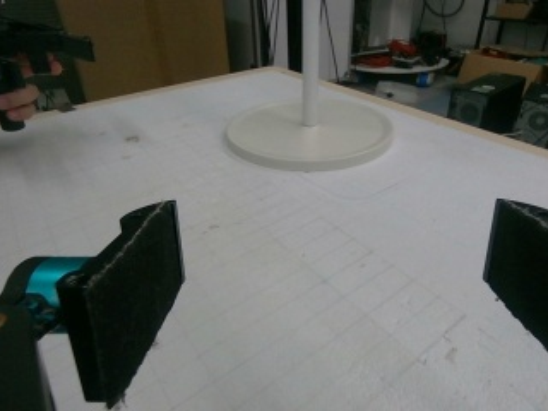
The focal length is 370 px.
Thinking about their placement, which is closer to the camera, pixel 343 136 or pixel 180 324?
pixel 180 324

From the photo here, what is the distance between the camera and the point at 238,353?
0.209 m

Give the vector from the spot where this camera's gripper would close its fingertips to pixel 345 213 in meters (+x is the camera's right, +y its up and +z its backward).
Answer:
(0.046, 0.000, -0.205)

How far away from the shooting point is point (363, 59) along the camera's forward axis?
9.221ft

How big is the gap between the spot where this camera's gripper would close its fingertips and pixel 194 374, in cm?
13.4

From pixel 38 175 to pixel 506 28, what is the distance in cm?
344.3

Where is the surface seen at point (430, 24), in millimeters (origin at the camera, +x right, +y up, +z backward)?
(1376, 1585, -3173)

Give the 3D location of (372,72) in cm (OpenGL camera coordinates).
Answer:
(75.7, 101.7, -280.8)

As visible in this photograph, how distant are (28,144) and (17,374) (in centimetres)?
53.3

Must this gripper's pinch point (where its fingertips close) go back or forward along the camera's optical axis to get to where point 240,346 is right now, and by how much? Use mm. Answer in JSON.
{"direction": "forward", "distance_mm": 100}

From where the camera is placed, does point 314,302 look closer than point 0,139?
Yes

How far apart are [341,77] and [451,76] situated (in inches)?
37.88

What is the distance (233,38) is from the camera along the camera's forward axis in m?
2.303

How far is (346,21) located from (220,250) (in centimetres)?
274.3

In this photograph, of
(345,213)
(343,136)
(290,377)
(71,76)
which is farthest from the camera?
(71,76)

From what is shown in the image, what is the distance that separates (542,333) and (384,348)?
0.138 m

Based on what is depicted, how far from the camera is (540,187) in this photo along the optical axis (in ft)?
1.089

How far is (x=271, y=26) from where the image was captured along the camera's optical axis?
5.540ft

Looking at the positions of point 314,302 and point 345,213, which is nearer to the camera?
point 314,302

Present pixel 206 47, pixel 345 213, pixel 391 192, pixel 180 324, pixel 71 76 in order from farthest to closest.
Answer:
pixel 71 76 > pixel 206 47 > pixel 391 192 > pixel 345 213 > pixel 180 324

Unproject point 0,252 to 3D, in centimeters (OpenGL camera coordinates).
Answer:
(-21.3, -3.7, -30.1)

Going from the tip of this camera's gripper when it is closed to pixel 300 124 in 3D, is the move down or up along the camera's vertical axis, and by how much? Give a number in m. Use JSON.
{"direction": "up", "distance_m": 0.107}

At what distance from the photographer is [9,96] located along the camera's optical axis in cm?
42.5

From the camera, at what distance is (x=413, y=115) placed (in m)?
0.502

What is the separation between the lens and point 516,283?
0.084m

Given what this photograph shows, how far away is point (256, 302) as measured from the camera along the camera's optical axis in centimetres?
24.0

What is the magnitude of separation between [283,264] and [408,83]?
2.928 metres
